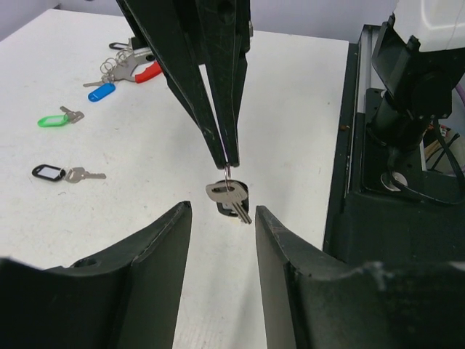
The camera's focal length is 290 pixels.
<question>What's the approach distance from the fingertips to the bare silver key at (x=231, y=195)?
A. 34 mm
B. 53 mm
C. 22 mm</question>
<answer>C. 22 mm</answer>
<question>Am I to the right of the blue key at (x=107, y=87), meaning I should slide left?
A. Yes
B. No</question>
<answer>A. Yes</answer>
<question>If the end effector travels 200 mm straight along where it's pointed, does it stop short of the larger black-rimmed tag at (x=52, y=174)?
A. No
B. Yes</question>
<answer>A. No</answer>
